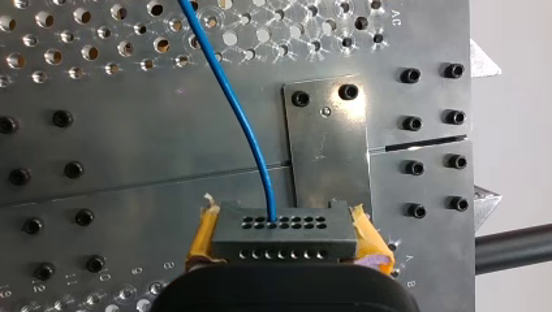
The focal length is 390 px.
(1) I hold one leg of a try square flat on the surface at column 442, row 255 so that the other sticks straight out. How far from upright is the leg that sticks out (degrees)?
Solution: 1 deg
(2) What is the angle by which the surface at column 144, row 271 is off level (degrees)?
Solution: 0 deg
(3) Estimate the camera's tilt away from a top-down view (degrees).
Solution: 12 deg
